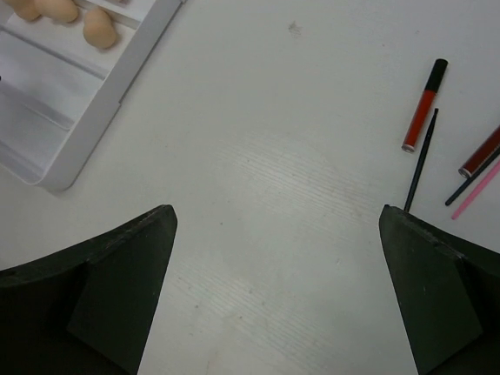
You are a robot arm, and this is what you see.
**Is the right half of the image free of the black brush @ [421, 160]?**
No

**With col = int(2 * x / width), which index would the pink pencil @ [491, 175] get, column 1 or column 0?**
Column 1

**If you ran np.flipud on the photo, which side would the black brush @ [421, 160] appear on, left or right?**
Right

